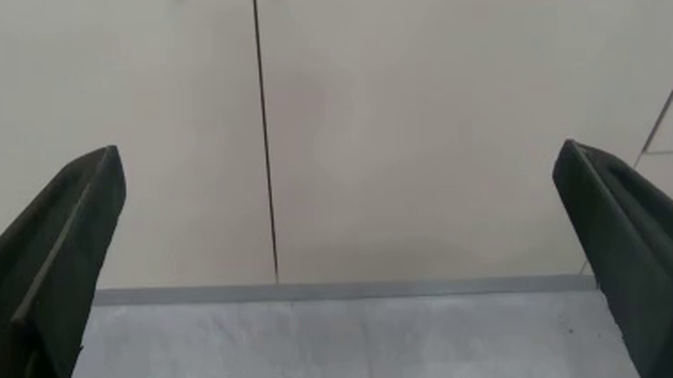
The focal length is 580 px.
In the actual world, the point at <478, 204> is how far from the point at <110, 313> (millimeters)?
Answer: 553
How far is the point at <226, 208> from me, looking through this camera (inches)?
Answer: 25.7
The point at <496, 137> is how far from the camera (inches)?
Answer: 24.0
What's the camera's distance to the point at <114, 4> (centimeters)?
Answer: 47.3
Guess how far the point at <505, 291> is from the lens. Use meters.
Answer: 0.896
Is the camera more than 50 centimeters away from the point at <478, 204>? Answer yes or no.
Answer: yes
